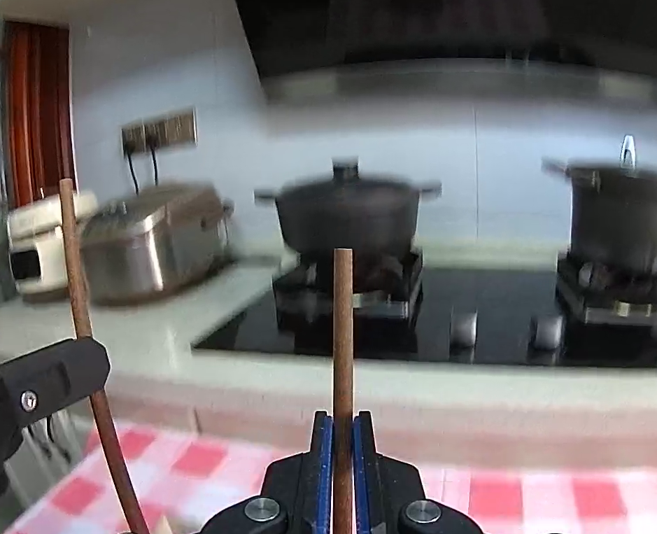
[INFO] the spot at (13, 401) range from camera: 3 inches
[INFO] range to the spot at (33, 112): 43 inches
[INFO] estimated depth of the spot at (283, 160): 40 inches
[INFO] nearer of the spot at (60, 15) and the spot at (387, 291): the spot at (387, 291)
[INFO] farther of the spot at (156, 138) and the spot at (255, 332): the spot at (156, 138)
